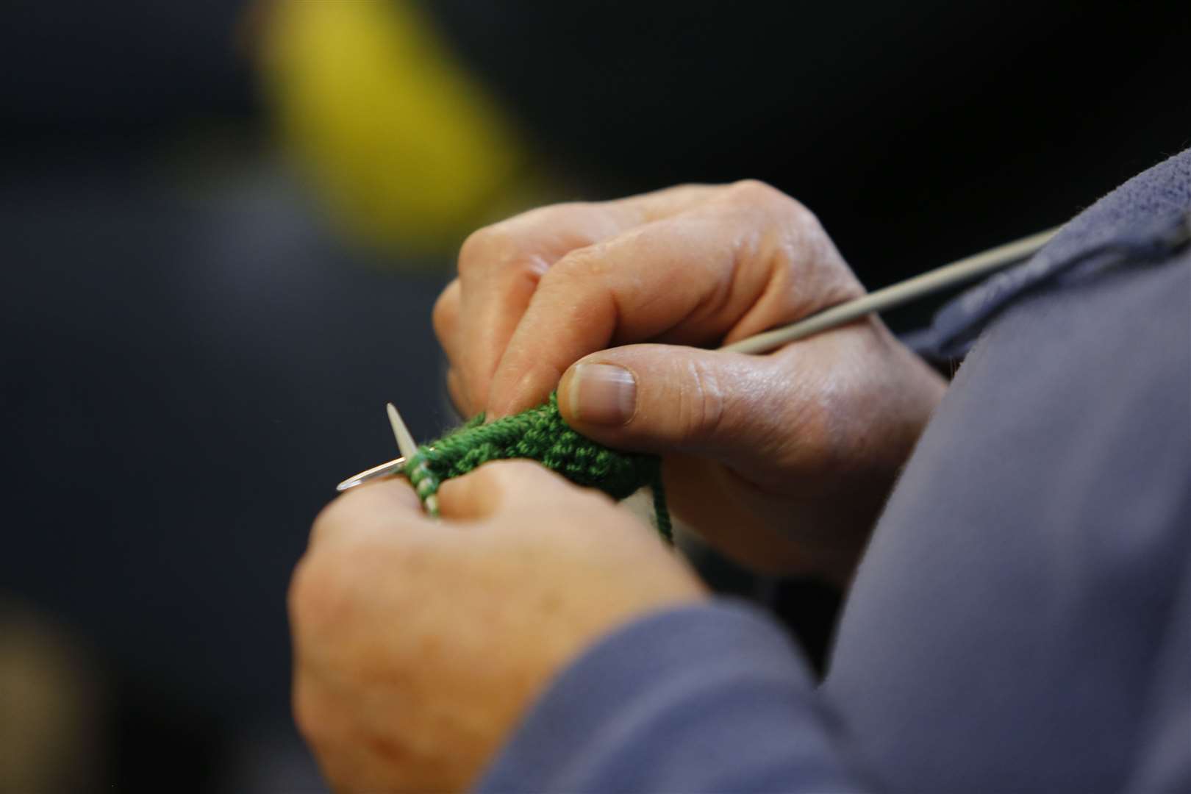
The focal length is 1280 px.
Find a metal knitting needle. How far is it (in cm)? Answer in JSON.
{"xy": [824, 315], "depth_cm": 27.1}
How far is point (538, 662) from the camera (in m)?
0.173
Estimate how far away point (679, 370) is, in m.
0.247
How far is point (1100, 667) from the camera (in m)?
0.174
